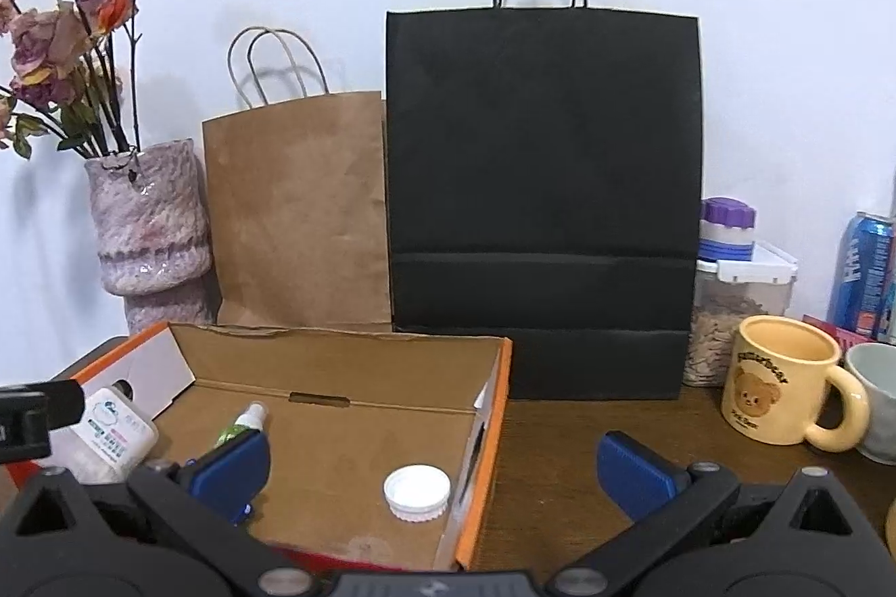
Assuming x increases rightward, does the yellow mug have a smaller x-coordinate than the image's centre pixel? no
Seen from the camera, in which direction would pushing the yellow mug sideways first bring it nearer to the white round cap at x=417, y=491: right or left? left
